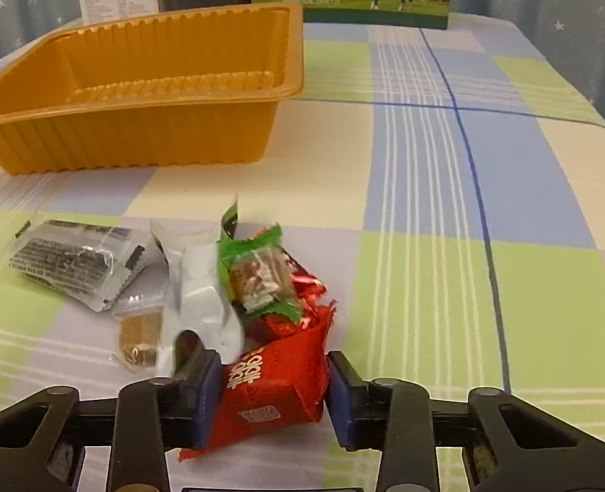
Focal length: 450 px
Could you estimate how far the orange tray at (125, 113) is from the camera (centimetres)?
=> Approximately 26.4 cm.
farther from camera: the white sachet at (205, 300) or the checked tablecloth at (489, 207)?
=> The checked tablecloth, I'd say.
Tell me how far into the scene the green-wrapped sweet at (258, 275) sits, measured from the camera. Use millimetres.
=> About 187 mm.
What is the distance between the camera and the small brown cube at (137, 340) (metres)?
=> Estimated at 0.186 m.
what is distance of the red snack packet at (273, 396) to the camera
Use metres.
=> That's 0.146 m.
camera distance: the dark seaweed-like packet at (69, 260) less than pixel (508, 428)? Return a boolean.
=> False
